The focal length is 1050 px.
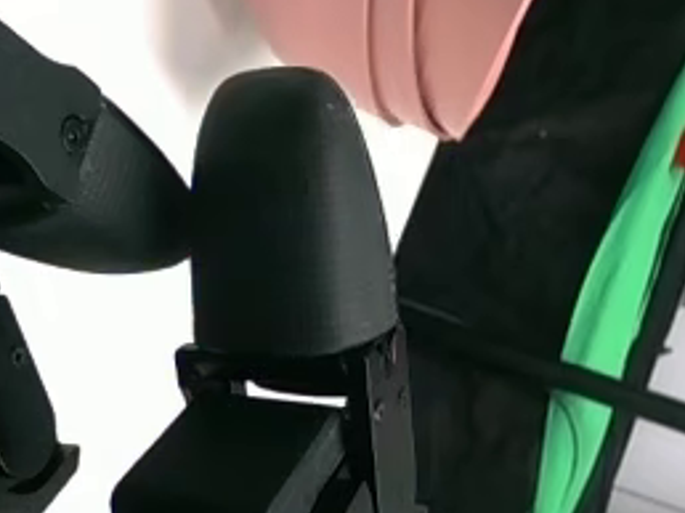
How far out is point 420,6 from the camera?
273 millimetres

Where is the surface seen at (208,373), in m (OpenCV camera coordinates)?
(-0.017, 0.015, 0.130)

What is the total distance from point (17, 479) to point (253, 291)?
0.125ft

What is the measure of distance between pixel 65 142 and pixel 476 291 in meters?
0.755

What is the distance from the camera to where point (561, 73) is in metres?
0.878

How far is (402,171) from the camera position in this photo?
22.10 inches

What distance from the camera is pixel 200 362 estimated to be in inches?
5.12

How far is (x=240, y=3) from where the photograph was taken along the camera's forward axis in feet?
1.110

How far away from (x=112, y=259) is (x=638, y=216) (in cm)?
79.6

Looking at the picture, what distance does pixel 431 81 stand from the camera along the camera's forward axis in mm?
281

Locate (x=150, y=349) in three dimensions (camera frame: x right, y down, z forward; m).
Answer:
(-0.065, 0.031, 0.347)

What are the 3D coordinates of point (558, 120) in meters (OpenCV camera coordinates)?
(0.170, -0.105, 0.860)

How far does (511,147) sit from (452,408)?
220mm

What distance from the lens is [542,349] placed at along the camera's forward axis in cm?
83.2

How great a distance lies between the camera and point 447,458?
0.885 meters

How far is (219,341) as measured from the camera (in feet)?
0.418
